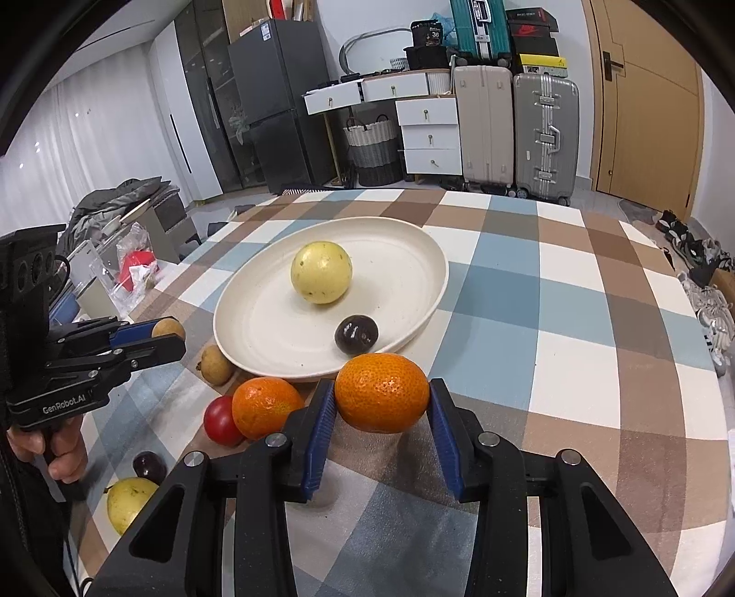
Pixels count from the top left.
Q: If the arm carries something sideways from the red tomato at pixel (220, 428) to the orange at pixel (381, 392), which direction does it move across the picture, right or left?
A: right
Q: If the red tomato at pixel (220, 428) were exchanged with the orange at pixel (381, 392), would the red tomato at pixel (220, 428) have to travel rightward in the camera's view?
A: yes
